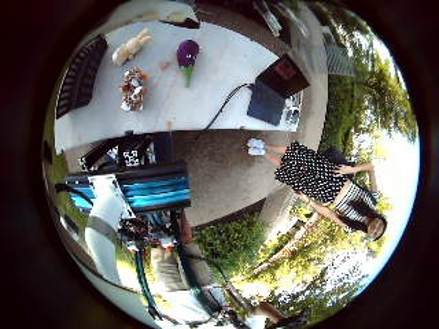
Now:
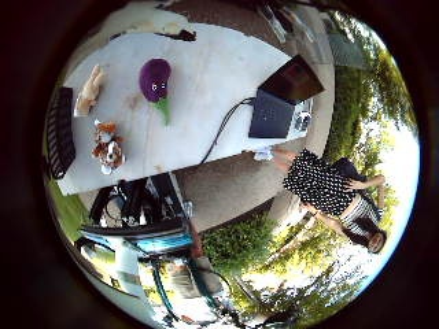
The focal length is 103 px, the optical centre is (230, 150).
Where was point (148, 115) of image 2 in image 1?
[174, 78]
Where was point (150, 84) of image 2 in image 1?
[185, 53]
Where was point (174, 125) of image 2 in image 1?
[192, 90]
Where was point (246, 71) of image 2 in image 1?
[248, 65]
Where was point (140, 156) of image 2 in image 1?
[156, 110]
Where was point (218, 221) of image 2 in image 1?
[209, 217]
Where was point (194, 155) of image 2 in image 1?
[202, 118]
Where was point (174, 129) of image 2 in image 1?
[191, 93]
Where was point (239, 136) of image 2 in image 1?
[239, 112]
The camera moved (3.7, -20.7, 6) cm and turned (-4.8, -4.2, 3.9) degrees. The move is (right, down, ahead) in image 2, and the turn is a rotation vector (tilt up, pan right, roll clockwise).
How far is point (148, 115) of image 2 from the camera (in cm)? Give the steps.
In image 1: (174, 78)
Lens distortion: too large to triangulate
Depth by eye: about 27.8 cm
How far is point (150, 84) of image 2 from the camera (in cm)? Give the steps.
In image 1: (185, 53)
Lens distortion: too large to triangulate
Depth by eye: about 19.2 cm
